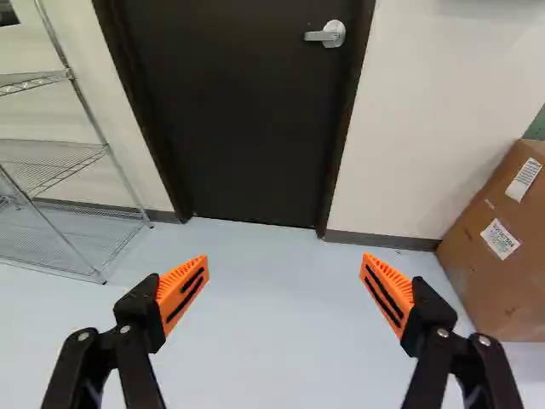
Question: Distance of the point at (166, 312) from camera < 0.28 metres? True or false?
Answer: True.

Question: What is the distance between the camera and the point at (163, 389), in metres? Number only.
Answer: 0.726

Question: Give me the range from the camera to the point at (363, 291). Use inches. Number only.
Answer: 40.2

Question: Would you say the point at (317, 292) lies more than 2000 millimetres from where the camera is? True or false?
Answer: False.

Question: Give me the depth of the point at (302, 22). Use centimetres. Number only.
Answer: 70.9

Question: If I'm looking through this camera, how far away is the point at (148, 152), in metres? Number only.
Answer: 1.077

